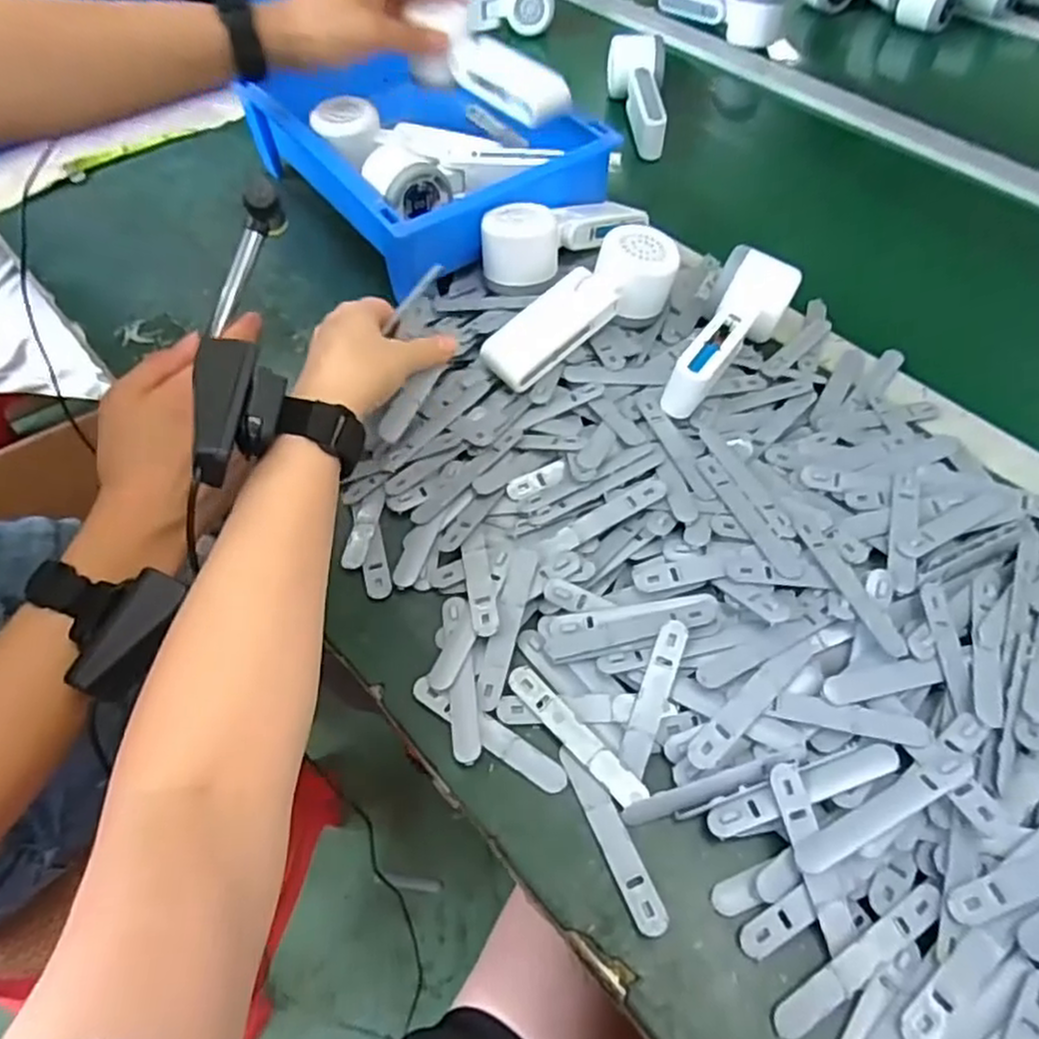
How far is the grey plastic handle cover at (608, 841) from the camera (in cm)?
35.0
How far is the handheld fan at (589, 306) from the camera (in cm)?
50.9
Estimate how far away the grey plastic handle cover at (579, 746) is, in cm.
37.5
